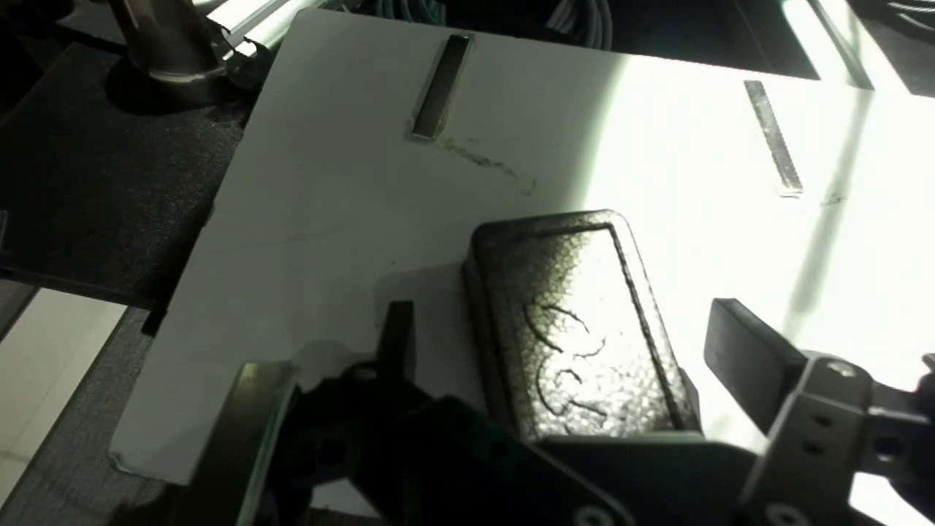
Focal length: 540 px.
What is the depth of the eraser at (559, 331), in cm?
15.3
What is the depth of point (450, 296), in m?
0.184
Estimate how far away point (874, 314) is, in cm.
18.6
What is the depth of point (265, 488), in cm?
8.3
